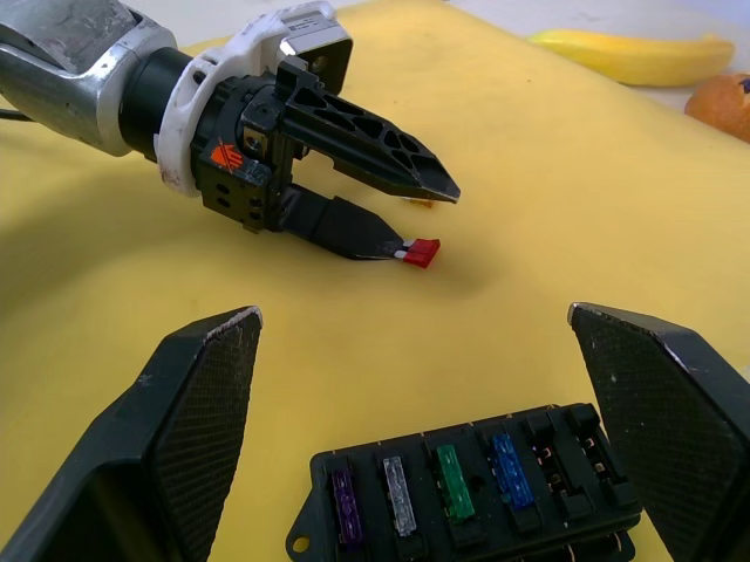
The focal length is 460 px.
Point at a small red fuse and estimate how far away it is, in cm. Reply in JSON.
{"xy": [421, 252], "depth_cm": 24.8}
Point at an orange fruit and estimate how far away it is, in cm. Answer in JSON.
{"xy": [720, 103], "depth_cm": 33.9}
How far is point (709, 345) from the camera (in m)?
0.07
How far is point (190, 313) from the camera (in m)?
0.22
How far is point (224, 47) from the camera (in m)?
0.20
